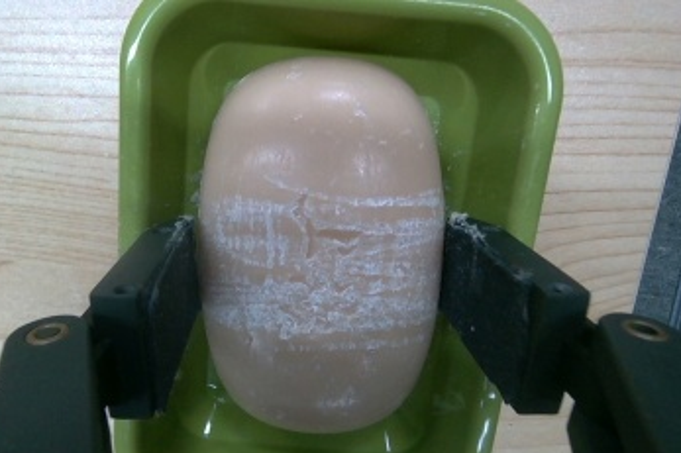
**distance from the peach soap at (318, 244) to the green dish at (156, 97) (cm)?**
4.8

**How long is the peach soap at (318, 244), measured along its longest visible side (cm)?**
7.4

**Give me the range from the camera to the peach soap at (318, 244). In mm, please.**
79

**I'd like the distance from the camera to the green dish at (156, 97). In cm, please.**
9.2

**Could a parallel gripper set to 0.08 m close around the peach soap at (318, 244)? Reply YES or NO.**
YES

